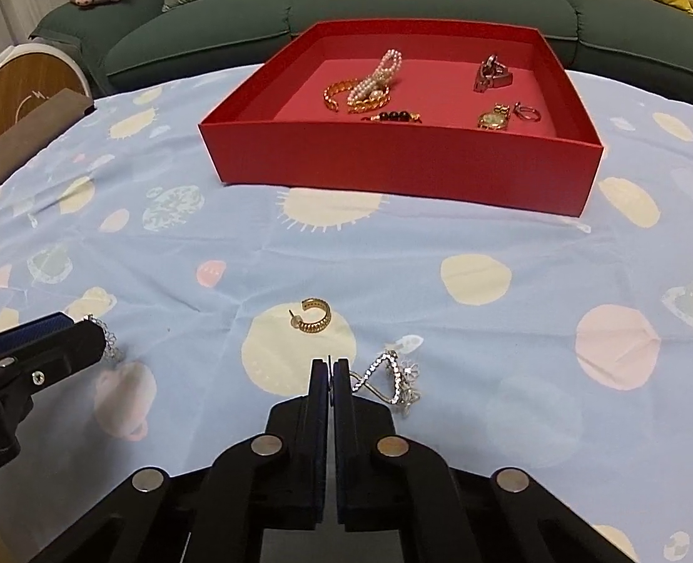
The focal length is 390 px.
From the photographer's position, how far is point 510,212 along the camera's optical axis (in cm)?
20.4

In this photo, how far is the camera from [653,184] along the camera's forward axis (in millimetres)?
203

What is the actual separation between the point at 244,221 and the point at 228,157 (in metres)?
0.048

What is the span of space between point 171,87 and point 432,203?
0.411 m

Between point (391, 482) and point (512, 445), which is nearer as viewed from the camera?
point (391, 482)

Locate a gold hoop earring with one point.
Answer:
(311, 316)

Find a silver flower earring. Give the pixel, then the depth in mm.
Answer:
[393, 380], 154 mm

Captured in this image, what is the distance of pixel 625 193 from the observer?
0.201m

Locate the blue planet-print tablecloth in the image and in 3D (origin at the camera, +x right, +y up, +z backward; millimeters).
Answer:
(518, 239), at (92, 22, -190)

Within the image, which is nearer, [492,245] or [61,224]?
[492,245]

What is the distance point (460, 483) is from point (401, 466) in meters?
0.014

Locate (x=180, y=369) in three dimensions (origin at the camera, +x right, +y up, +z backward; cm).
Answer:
(-8.0, -4.3, -17.0)

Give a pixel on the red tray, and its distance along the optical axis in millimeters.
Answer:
(405, 164), 205 millimeters

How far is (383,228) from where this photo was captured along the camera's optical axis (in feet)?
0.684

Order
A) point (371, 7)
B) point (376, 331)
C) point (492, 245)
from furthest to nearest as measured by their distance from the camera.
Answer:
point (371, 7)
point (492, 245)
point (376, 331)

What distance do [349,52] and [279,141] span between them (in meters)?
0.236

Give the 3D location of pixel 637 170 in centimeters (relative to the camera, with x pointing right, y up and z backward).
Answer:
(21.4, 7.8, -21.4)

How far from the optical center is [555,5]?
2.047ft

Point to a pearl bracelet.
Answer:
(380, 80)

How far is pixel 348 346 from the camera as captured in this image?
0.548 feet

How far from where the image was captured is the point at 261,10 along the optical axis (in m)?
0.814

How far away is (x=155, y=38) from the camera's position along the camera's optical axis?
2.947 ft
